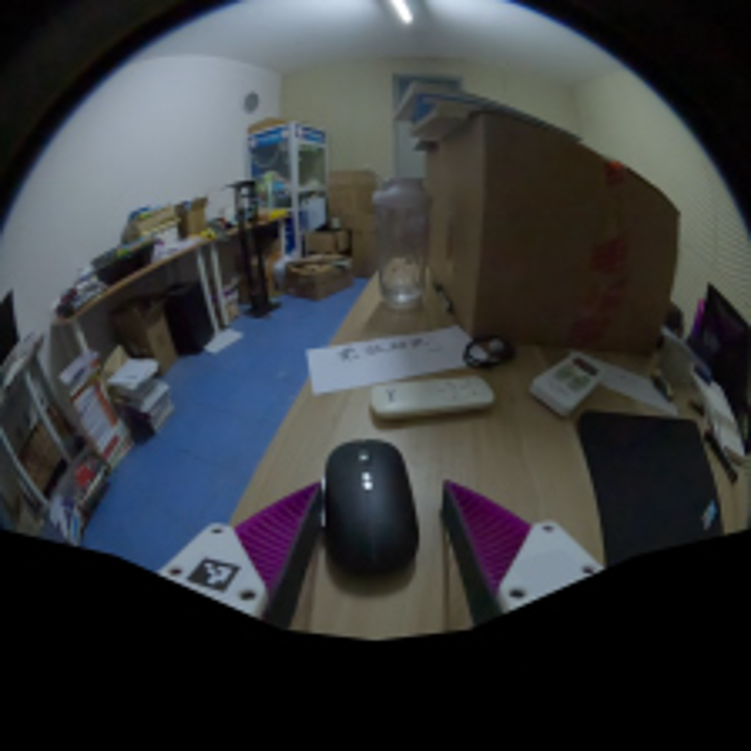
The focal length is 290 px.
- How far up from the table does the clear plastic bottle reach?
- 19.9 centimeters.
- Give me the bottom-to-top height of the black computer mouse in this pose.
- 4.1 centimeters.
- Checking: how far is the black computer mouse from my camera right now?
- 15.2 centimeters.
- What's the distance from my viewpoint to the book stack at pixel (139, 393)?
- 105.1 centimeters.
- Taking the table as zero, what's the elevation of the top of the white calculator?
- 1.8 centimeters.
